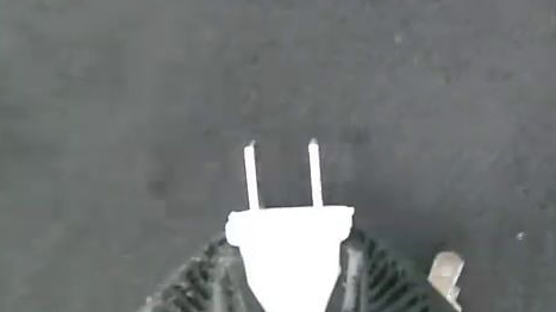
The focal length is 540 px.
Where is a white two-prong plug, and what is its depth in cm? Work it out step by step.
Pixel: (289, 266)
Edge pixels: (241, 258), (340, 272)
Apparent span = √((340 − 241)² + (272 − 258)²) = 100 px
Physical span ≈ 2.1 cm
Distance from the camera = focal length × physical span / apparent span = 540 × 2.1 / 100 = 11.3 cm
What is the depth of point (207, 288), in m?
0.104
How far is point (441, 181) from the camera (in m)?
0.137
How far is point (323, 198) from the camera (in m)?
0.136
